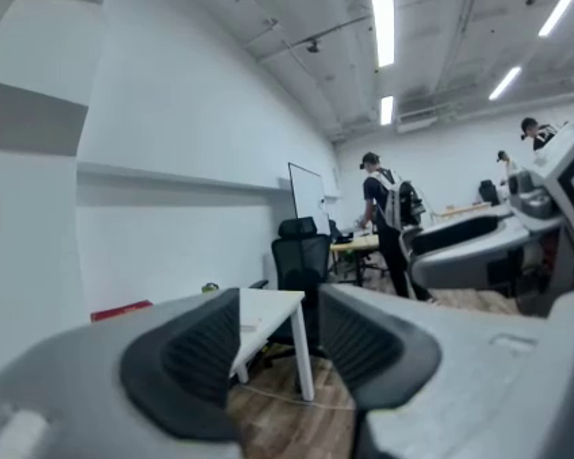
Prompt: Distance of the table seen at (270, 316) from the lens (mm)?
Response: Roughly 885mm.

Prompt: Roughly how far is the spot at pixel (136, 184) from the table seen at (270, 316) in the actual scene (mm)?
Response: That's roughly 897mm.

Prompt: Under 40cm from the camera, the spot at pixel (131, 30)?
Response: No

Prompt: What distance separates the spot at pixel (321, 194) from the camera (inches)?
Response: 101.2in.

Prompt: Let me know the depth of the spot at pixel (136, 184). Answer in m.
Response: That's 0.848m.

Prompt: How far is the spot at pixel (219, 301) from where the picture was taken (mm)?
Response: Estimated at 91mm.

